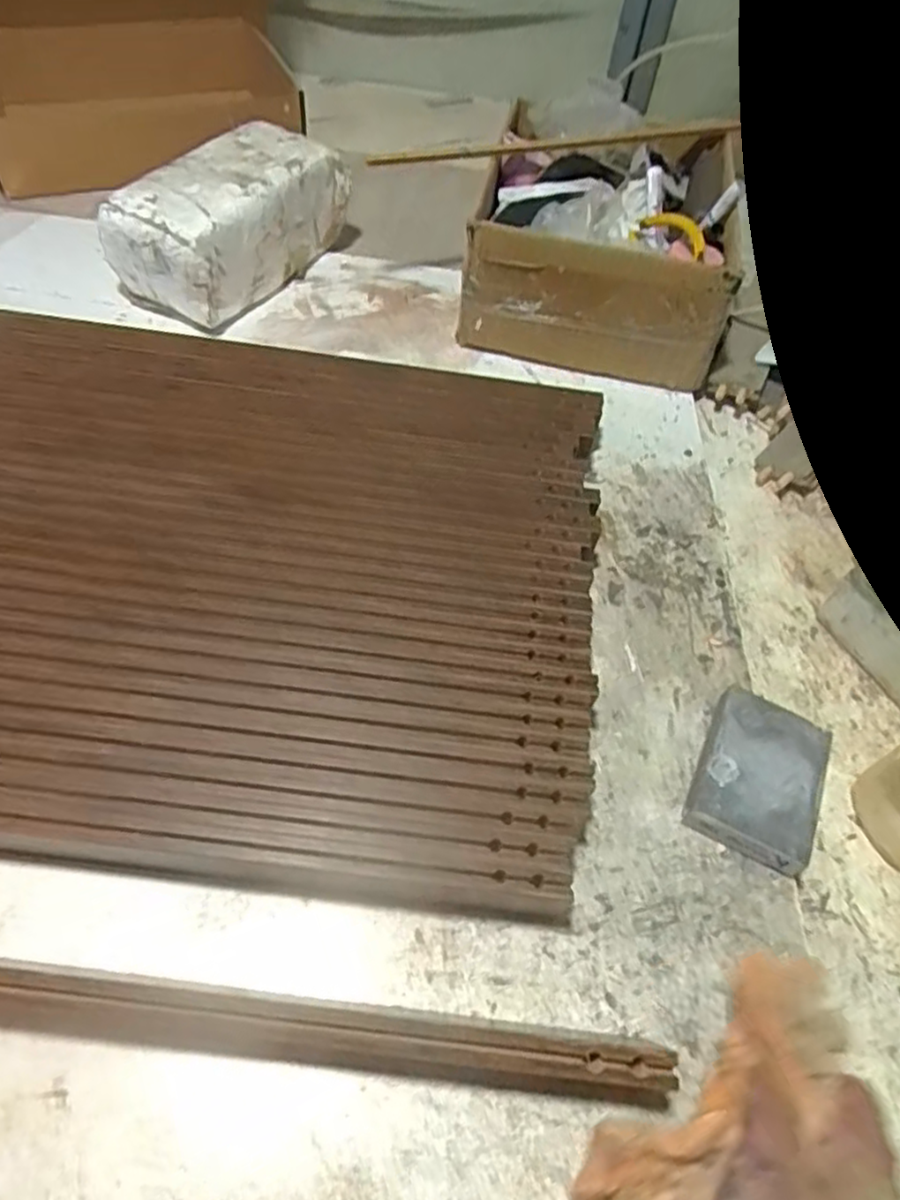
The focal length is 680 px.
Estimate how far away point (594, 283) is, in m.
0.651
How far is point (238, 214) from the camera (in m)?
0.628
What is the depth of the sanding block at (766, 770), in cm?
42.8
